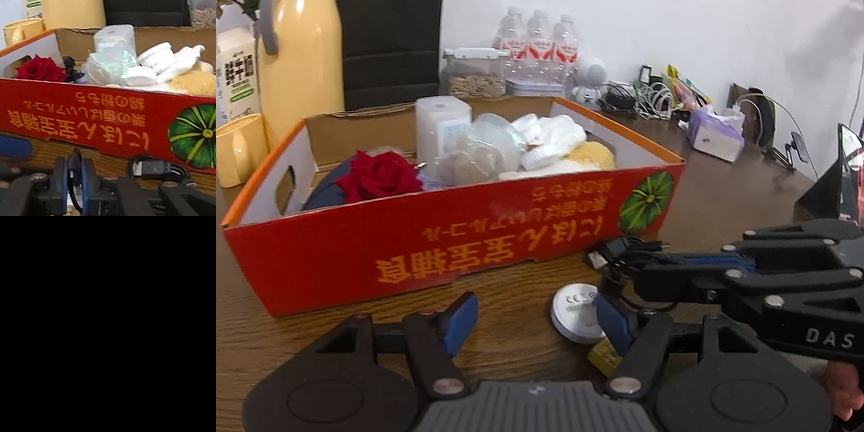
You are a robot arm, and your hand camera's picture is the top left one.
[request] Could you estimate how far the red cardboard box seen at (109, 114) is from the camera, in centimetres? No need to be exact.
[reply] approximately 22 centimetres
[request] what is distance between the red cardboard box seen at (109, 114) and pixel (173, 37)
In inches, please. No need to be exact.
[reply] approximately 9 inches
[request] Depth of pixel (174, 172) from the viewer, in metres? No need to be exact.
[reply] approximately 0.20 metres
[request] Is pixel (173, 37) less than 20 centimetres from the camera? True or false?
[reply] false
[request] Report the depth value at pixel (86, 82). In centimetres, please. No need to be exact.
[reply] approximately 34 centimetres
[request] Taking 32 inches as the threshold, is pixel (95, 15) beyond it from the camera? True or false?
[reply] false
